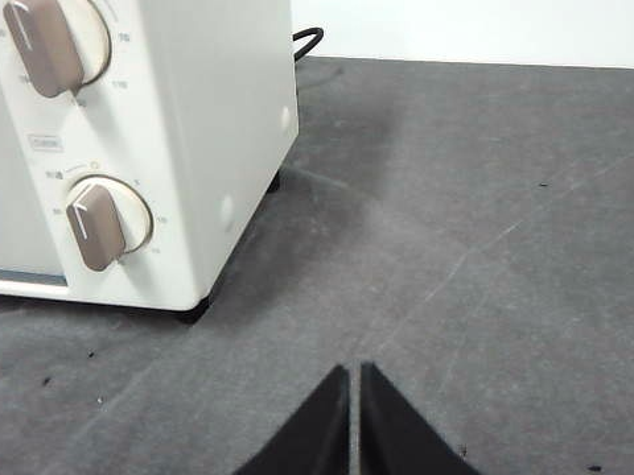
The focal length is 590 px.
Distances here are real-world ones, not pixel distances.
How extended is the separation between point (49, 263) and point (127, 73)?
113 mm

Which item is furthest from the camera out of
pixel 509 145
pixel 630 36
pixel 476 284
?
pixel 630 36

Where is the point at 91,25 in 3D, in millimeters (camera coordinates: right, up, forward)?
(-78, 74, 213)

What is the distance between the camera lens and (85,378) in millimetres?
288

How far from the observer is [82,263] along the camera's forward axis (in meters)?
0.279

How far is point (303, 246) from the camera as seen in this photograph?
375 millimetres

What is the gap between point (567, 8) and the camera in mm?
626

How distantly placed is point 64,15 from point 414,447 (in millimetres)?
194

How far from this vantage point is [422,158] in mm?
475

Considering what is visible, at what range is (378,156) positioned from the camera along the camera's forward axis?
48.2 centimetres

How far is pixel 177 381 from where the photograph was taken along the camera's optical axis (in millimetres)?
283

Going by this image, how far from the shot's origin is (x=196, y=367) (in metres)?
0.290

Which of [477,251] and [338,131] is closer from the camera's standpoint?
[477,251]

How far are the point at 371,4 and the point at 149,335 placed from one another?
49.5cm

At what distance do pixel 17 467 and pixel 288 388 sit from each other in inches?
4.46

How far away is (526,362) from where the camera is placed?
0.932 ft

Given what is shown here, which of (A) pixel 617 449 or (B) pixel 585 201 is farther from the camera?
(B) pixel 585 201

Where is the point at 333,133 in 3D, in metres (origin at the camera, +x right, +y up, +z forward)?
(0.015, 0.091, 0.520)

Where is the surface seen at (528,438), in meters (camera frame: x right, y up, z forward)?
(0.089, -0.085, 0.247)

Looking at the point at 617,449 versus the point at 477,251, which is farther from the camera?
the point at 477,251

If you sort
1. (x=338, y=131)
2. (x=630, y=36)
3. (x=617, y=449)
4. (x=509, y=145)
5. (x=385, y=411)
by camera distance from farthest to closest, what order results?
(x=630, y=36), (x=338, y=131), (x=509, y=145), (x=617, y=449), (x=385, y=411)

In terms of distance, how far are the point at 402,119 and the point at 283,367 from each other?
323mm

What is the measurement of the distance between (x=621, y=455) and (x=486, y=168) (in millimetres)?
263
